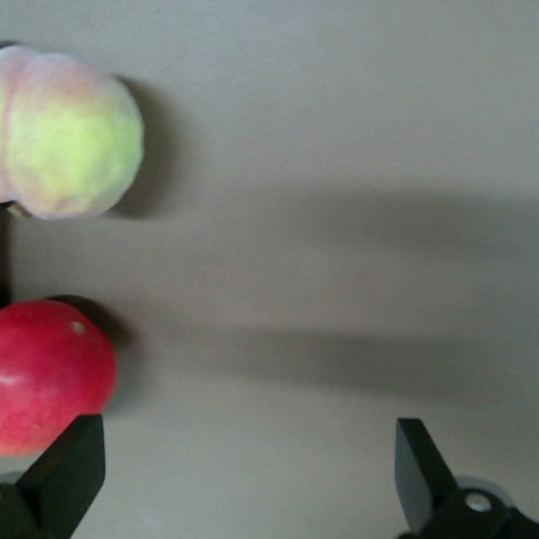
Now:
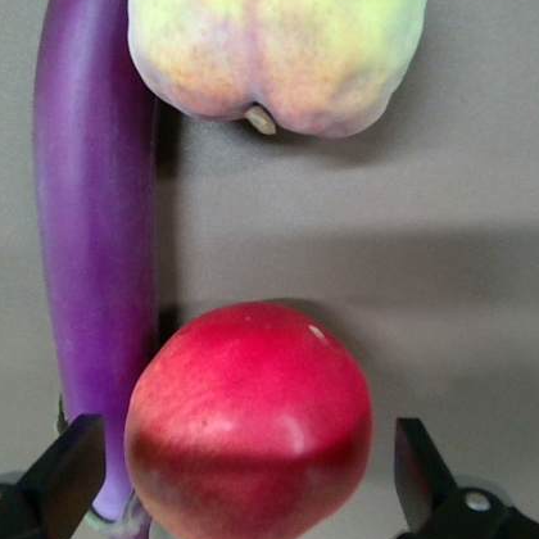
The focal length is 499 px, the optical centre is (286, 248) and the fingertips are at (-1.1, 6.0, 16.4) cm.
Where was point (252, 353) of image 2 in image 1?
[22, 338]
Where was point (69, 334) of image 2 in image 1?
out of view
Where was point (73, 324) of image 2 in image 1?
out of view
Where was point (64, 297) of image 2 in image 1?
out of view
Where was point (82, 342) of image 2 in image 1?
out of view
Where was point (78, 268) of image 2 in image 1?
out of view
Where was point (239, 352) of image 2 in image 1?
[15, 336]
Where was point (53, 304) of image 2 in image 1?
out of view
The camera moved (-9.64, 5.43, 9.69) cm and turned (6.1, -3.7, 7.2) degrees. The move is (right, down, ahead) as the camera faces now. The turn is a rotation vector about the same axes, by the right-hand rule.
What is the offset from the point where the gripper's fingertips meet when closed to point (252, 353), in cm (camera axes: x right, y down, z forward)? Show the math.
Match in image 1: (22, 338)
Lens distortion: small
With the camera's turn undone = (22, 338) rotated by (-6.1, 3.7, -7.2) degrees = (72, 421)
Disparity in x = 72 − 252 = -180 px
Pixels from centre = 72 − 286 = -214 px
Depth = (focal length × move right − pixels from centre × move ahead) / disparity = (499 × (-9.64) − (-214) × 9.69) / (-180) = (-4810.36 − (-2073.66)) / (-180) = -2736.7 / (-180) = 15.2 cm
Right of the camera = (x − centre x) × depth / focal length = (252 − 286) × 15.2 / 499 = -1.0 cm
Down from the camera = (y − centre y) × depth / focal length = (353 − 248) × 15.2 / 499 = 3.2 cm
Offset = (right, down, depth) − fingertips = (-1.0, 3.2, 15.2) − (-1.1, 6.0, 16.4) = (0.1, -2.8, -1.2) cm
Would the fingertips close on that exact spot? no
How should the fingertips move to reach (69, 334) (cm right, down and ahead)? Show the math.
Match in image 1: out of view, so can't triangulate
Depth by eye ≈ 17.4 cm
Right of the camera = (x − centre x) × depth / focal length = (69 − 286) × 17.4 / 499 = -7.6 cm
Down from the camera = (y − centre y) × depth / focal length = (334 − 248) × 17.4 / 499 = 3.0 cm
Offset = (right, down, depth) − fingertips = (-7.6, 3.0, 17.4) − (-1.1, 6.0, 16.4) = (-6.5, -3.0, 1.0) cm
Would the fingertips close on that exact spot? no
